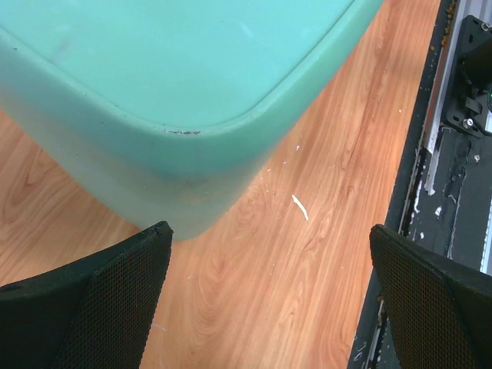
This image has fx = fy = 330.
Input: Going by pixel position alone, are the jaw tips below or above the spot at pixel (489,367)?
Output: Above.
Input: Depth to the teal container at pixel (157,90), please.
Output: 10.5 cm.
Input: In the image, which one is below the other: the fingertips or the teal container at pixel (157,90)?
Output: The fingertips.
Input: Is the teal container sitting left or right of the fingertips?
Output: Left.
